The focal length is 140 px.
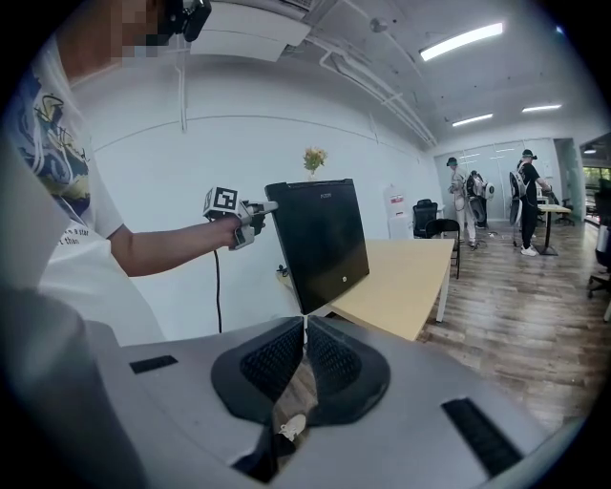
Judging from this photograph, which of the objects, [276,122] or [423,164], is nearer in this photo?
[276,122]

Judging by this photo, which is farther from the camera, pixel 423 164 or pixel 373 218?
pixel 423 164

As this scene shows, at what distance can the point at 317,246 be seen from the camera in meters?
0.523

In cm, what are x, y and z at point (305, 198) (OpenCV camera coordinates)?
(-0.1, -16.7, 49.1)

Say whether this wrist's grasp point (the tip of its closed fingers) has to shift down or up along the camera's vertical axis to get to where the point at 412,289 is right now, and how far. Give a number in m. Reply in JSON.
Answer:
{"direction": "down", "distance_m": 0.121}

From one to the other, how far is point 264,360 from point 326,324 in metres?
0.046

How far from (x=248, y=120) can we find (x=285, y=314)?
5.758ft

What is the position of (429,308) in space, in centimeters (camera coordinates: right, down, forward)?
(39.6, 20.1, 35.9)

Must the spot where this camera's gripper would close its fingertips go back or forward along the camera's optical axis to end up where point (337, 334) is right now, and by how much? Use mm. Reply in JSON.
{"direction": "back", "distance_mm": 30}

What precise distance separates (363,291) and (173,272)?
1.149 m

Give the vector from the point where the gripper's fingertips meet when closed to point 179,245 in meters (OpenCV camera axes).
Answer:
(-0.277, -0.053, 0.156)

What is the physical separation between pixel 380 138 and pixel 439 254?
2478mm

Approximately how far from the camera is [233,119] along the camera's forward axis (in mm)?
908

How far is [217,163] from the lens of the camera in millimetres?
891

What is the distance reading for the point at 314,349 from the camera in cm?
9.0

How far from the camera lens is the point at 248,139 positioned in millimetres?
997

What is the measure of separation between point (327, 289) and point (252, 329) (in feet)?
1.663

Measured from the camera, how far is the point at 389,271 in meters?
0.678

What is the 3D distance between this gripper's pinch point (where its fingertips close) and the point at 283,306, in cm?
120.0

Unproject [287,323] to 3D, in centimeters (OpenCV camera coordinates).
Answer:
(-1.3, 5.5, 9.4)

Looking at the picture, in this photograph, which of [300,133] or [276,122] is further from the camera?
[300,133]

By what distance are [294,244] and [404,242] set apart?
3.237 ft

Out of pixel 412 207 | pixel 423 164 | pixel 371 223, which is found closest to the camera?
pixel 371 223

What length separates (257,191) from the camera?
1063 mm

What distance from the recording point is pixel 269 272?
3.688ft

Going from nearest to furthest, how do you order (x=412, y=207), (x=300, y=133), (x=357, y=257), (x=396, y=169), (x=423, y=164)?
(x=357, y=257)
(x=300, y=133)
(x=396, y=169)
(x=412, y=207)
(x=423, y=164)

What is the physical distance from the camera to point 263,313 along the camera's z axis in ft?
3.590
